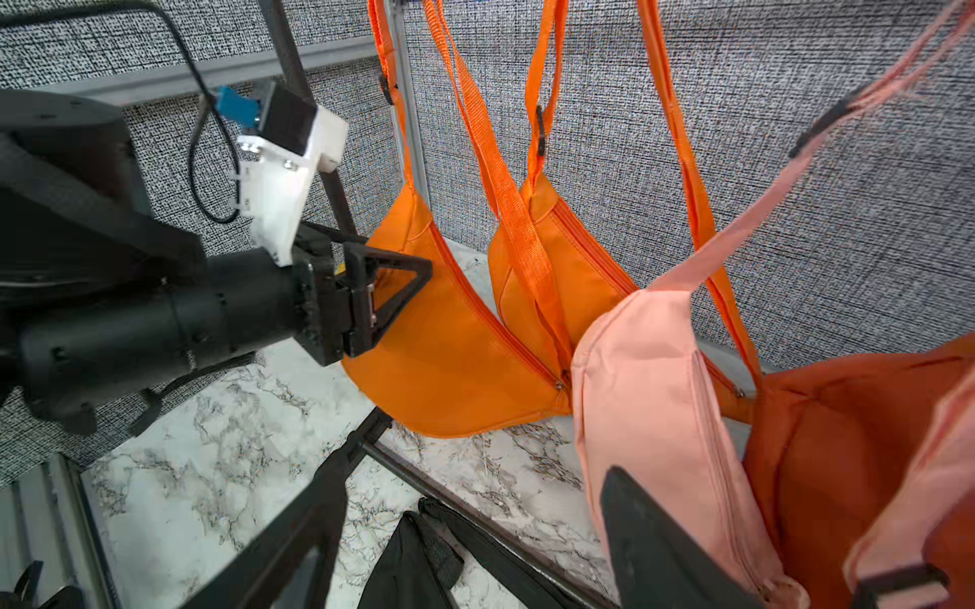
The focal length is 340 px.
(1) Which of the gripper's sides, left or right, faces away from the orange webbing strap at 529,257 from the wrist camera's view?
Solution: left
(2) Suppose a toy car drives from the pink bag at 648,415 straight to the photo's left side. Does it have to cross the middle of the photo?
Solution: yes
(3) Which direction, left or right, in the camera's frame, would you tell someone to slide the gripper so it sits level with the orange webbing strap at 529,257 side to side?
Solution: right
